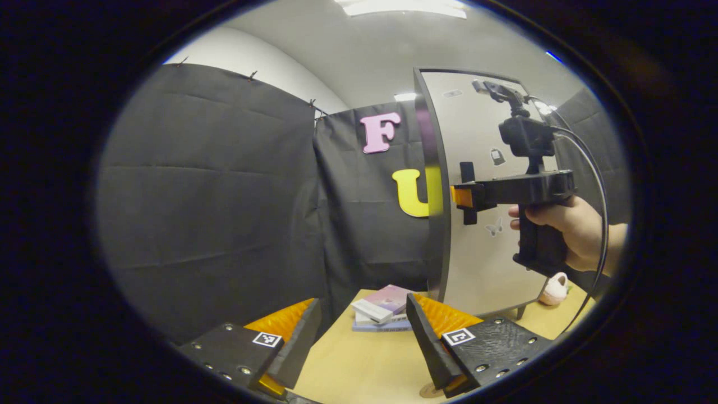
Measure the straight-line distance from point column 457, row 96 to the cabinet at column 493, row 247.
47.9 centimeters
Measure the straight-line distance from point column 230, row 234 to the handle at column 467, row 168.
91.3 centimeters
Measure the straight-line distance from point column 478, row 240 to point column 428, row 142.
35.7 centimeters
